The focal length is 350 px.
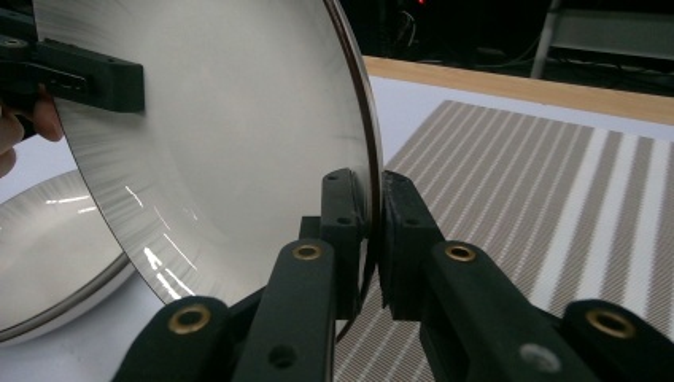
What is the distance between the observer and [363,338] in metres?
0.215

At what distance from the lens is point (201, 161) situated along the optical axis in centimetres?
17.0

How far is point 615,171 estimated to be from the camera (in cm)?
28.3

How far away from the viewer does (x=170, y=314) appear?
5.6 cm

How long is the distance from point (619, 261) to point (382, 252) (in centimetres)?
22.4

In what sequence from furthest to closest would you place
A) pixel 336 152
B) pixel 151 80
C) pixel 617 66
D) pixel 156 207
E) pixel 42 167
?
pixel 617 66 > pixel 42 167 > pixel 156 207 > pixel 151 80 > pixel 336 152

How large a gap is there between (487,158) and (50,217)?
0.420 meters

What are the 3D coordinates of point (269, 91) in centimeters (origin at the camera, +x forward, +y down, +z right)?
(12.7, -3.7, -2.5)

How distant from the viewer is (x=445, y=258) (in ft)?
0.222

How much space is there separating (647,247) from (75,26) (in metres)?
0.353

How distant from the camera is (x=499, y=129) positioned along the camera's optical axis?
348 millimetres

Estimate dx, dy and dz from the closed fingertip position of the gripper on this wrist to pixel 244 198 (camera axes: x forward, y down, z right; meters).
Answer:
(0.050, -0.003, -0.052)

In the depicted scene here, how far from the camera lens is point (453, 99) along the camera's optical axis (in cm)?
40.6

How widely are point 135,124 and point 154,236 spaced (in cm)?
5.9

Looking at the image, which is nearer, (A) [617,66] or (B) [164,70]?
(B) [164,70]

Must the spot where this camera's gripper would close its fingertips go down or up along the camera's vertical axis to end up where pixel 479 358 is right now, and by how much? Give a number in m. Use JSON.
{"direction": "down", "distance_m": 0.017}

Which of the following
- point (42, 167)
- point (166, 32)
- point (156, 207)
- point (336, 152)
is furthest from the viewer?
point (42, 167)

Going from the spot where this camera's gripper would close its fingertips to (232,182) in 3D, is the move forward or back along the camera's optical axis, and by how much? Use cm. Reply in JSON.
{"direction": "forward", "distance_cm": 5.1}

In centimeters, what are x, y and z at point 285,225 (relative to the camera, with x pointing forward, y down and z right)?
(14.6, 1.5, -2.2)

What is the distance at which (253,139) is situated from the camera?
0.477 feet

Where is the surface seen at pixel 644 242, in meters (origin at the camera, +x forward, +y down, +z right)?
(0.232, 0.035, 0.209)

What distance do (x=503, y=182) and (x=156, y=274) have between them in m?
0.267

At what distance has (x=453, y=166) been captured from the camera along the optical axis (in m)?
0.319

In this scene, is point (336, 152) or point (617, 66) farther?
point (617, 66)

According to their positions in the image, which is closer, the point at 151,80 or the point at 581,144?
the point at 151,80

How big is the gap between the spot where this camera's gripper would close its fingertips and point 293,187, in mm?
37

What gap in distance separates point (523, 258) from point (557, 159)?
11.9 cm
